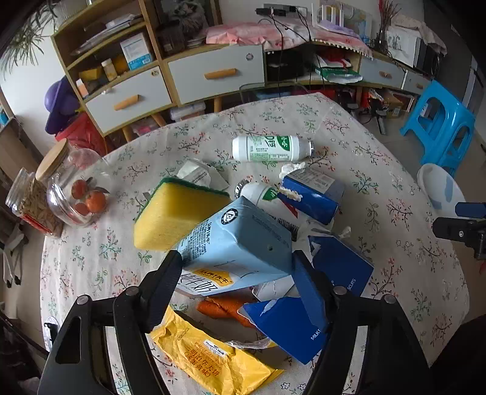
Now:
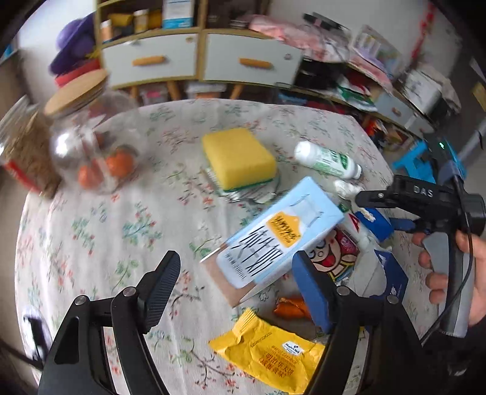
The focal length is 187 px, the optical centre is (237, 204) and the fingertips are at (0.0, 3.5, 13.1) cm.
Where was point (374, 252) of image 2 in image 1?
[308, 239]
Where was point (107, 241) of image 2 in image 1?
[91, 259]
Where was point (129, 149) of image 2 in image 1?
[100, 189]
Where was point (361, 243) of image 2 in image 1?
[299, 230]
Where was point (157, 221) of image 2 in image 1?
[119, 239]
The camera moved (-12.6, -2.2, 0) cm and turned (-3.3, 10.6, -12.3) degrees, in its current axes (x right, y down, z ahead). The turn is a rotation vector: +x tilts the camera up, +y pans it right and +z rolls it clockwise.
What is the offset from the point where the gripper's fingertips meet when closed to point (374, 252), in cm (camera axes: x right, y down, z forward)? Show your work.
Match in image 1: (308, 239)
Lens distortion: too large to triangulate
Depth by eye ≈ 16.2 cm
Right of the camera ≈ 15.4 cm
Down from the camera ≈ 5.4 cm
Offset = (right, down, depth) - fingertips = (15.4, 5.4, 16.2) - (0.0, 3.5, 13.1) = (15.4, 1.9, 3.1) cm
Between the fingers? no
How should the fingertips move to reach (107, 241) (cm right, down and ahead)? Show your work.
Match in image 1: (91, 259)
Lens distortion: too large to triangulate
Depth by eye ≈ 17.0 cm
Right of the camera ≈ -14.7 cm
Down from the camera ≈ 4.2 cm
Offset = (right, down, depth) - fingertips = (-14.7, 4.2, 17.0) - (0.0, 3.5, 13.1) = (-14.7, 0.7, 3.9) cm
Between the fingers? no
